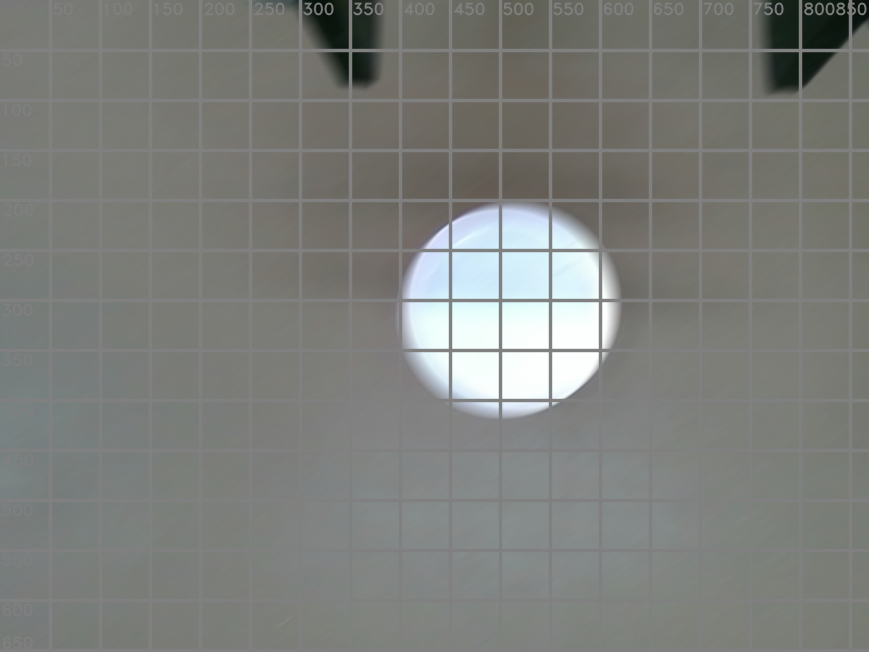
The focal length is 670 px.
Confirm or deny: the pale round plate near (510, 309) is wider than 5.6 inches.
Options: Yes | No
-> Yes
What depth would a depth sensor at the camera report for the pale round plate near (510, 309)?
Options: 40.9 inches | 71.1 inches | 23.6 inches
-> 23.6 inches
